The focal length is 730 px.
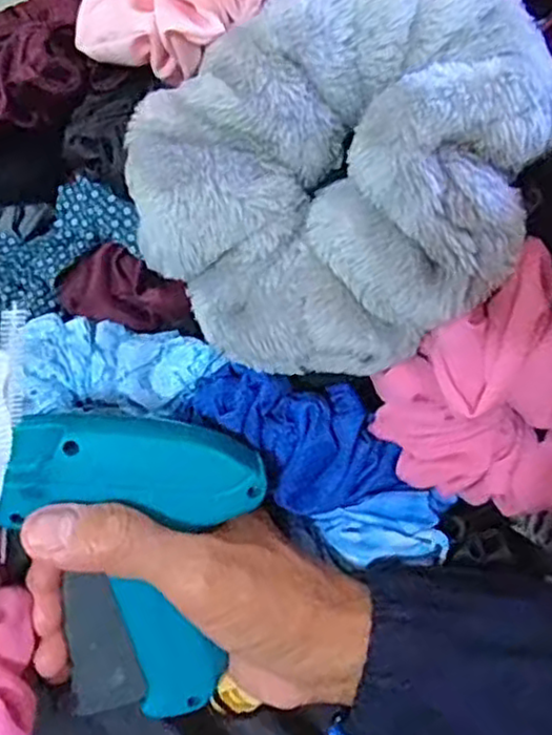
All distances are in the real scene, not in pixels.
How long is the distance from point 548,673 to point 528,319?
0.13 m

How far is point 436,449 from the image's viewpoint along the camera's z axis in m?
0.28

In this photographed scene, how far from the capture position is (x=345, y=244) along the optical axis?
0.771 feet

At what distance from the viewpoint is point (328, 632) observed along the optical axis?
0.866ft

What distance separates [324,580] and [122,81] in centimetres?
22.4

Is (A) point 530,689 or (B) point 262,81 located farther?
(A) point 530,689

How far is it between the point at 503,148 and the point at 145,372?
16.8cm

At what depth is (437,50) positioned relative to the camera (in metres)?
0.23

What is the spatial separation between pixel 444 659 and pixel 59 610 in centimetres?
14.1

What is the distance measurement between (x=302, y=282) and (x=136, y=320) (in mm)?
127

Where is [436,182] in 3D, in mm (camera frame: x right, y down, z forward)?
(48, -56, 218)

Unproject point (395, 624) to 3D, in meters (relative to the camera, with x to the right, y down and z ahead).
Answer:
(0.042, 0.091, 0.268)

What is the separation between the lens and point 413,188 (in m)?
0.22

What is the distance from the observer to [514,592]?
281 millimetres

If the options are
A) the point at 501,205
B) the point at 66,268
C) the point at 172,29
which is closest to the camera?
the point at 501,205

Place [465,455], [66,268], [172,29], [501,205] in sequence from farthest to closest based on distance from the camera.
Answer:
[66,268]
[465,455]
[172,29]
[501,205]

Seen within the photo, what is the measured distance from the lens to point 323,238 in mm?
240

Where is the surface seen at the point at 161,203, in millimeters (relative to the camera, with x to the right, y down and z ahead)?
(-38, -55, 241)

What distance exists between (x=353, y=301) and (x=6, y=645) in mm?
170

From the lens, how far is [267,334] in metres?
0.25

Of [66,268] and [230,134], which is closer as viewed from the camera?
[230,134]

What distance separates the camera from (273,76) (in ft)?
0.77

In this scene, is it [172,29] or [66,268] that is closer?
[172,29]
